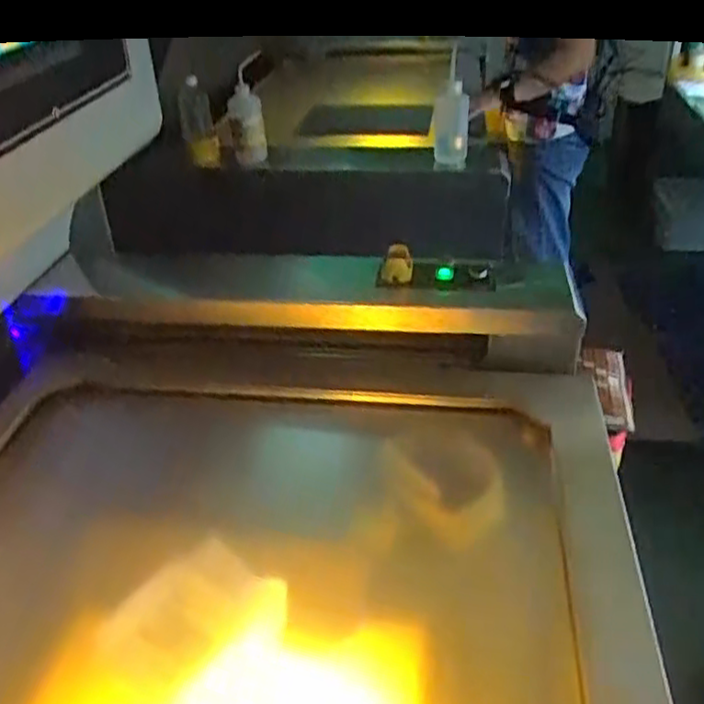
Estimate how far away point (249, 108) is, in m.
1.497
